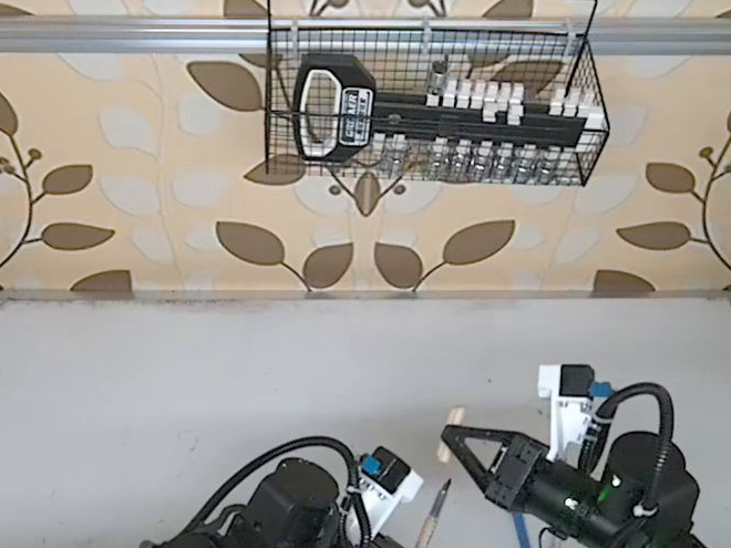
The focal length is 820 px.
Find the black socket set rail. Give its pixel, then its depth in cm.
(466, 127), 83.5 cm
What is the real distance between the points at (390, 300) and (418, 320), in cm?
5.2
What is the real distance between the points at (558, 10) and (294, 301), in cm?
53.2
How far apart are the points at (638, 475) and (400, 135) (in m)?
0.44
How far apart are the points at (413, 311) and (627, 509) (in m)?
0.64
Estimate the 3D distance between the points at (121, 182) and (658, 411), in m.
0.78
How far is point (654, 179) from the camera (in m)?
1.10
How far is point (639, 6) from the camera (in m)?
0.92
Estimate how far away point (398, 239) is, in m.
1.18
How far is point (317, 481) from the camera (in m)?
0.66
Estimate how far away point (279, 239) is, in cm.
118.7
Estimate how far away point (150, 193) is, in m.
1.11
